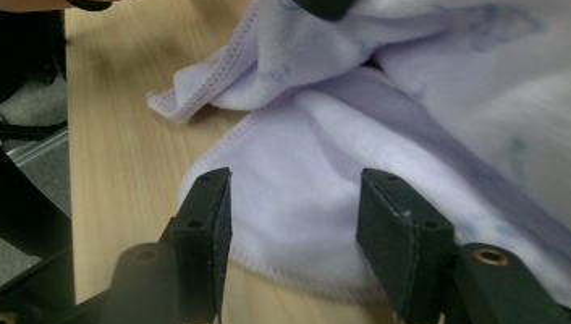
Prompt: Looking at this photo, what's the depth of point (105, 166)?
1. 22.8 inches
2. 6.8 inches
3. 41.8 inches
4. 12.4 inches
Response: 2.

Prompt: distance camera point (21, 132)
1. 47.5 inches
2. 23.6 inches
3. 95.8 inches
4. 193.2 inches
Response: 1.

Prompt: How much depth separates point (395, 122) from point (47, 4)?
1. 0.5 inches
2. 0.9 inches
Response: 2.

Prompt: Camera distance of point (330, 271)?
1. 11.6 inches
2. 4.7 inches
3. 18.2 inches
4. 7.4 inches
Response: 2.

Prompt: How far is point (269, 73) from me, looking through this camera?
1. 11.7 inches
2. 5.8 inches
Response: 2.

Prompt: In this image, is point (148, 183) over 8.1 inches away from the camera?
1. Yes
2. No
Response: 2.

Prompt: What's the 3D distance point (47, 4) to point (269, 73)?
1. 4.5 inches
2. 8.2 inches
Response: 1.

